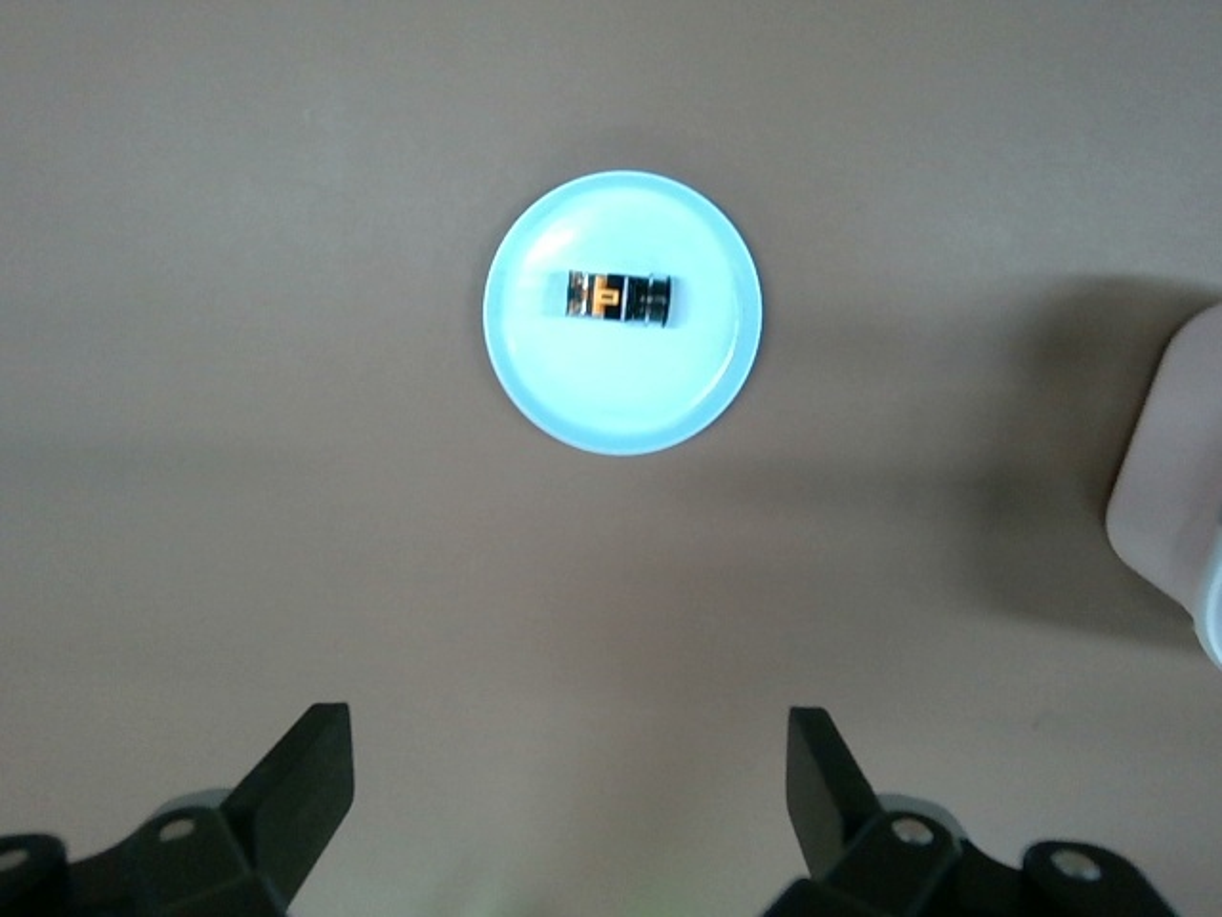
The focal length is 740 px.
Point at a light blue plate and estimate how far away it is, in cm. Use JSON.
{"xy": [608, 386], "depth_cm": 52.0}
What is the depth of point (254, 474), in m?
0.553
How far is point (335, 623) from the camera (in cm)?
58.4
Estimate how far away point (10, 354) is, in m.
0.535
